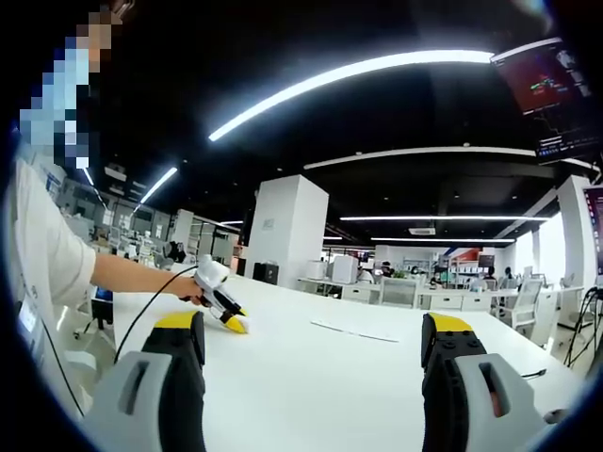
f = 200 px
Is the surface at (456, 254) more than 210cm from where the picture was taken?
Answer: yes
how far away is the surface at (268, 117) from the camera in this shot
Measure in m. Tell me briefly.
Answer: Along the camera's viewing axis, the surface at (268, 117) is 2.424m out.
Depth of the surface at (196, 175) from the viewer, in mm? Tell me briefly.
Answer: The depth of the surface at (196, 175) is 4072mm.
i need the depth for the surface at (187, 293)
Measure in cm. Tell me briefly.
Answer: In camera coordinates, the surface at (187, 293) has a depth of 40.3cm.
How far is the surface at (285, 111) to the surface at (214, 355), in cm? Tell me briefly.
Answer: The segment joining the surface at (285, 111) and the surface at (214, 355) has a length of 273.3cm.
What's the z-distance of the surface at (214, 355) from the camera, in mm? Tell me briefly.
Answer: In this image, the depth of the surface at (214, 355) is roughly 270mm.
